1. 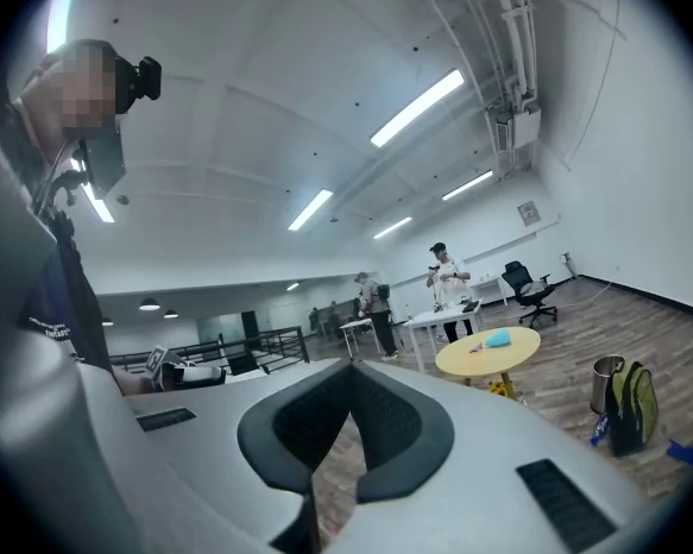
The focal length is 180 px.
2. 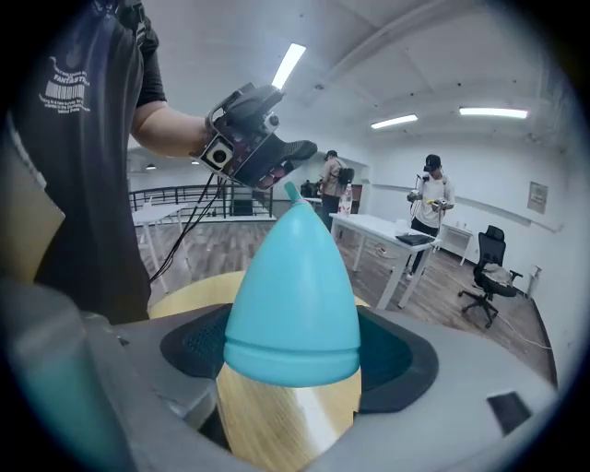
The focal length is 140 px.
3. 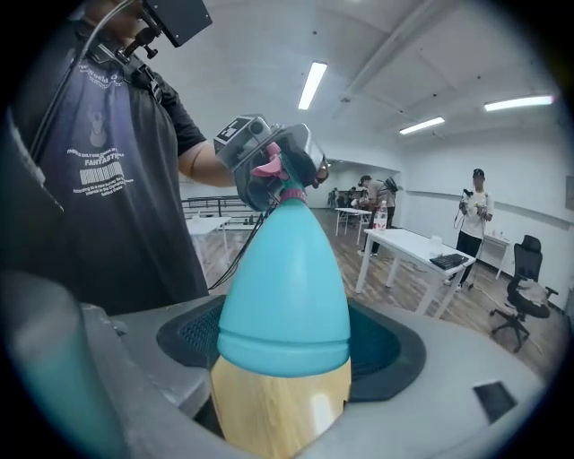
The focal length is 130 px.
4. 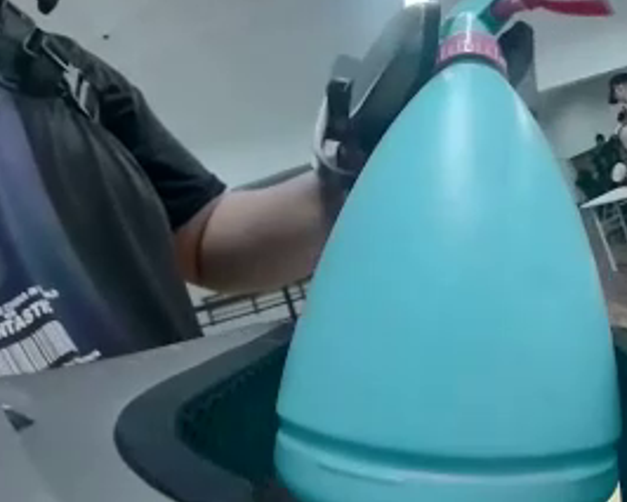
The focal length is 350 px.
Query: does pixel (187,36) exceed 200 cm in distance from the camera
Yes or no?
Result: yes
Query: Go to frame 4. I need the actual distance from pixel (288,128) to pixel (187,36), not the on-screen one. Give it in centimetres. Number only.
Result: 197
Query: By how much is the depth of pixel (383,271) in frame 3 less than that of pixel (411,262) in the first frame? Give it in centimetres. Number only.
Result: 516
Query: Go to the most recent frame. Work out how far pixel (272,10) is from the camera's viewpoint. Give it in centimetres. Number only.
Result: 447
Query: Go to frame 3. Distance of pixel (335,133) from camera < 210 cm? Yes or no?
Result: no
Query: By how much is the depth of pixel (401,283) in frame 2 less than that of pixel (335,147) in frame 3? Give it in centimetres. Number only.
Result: 261
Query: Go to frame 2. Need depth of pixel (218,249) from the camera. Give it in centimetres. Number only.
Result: 281
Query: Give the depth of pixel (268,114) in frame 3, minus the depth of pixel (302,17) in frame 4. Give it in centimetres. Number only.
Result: -75
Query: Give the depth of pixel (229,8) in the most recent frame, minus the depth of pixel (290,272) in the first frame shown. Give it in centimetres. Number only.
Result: -144
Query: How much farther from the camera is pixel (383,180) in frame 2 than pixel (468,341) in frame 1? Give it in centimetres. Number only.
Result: 412
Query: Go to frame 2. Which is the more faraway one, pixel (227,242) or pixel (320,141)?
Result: pixel (320,141)
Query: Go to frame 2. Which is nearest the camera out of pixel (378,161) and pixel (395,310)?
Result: pixel (395,310)
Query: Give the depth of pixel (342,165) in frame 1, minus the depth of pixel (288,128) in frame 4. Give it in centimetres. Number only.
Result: -133
